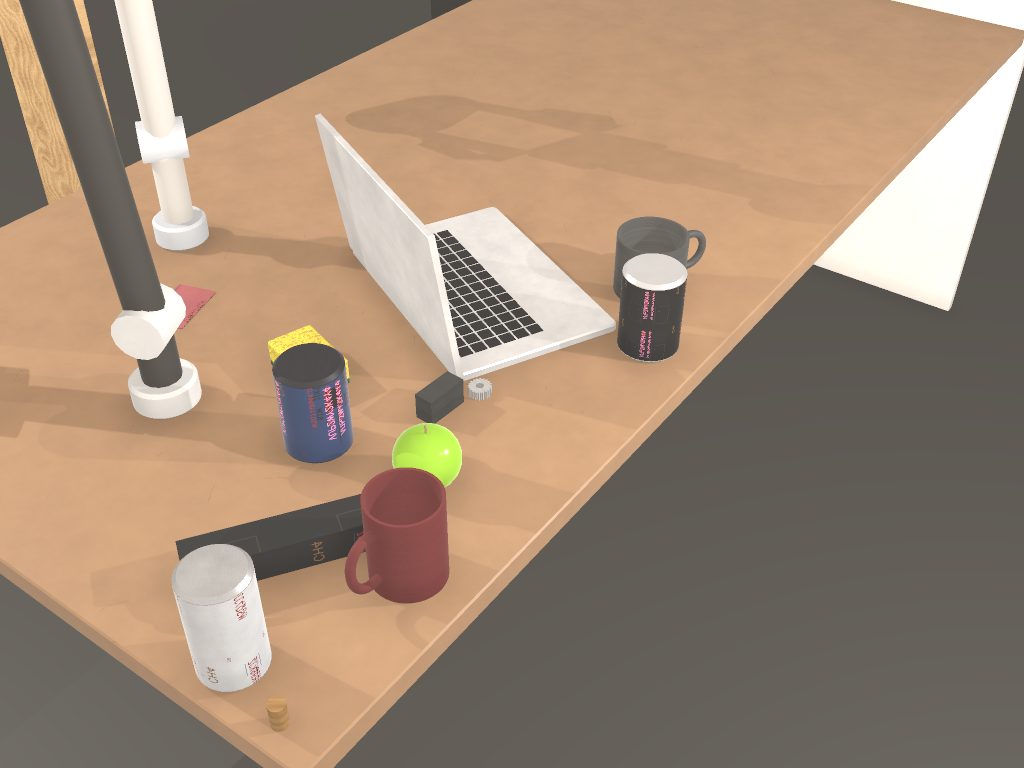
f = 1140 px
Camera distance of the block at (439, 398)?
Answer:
Approx. 124 centimeters.
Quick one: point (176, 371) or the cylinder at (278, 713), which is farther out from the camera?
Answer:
Point (176, 371).
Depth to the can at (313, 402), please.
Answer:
Approx. 115 centimeters.
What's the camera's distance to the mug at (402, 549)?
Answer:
Approx. 101 centimeters.
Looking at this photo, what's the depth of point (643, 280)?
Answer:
Approx. 128 centimeters.
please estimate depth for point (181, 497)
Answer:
Approx. 117 centimeters.
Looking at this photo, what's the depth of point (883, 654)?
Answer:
Approx. 181 centimeters.
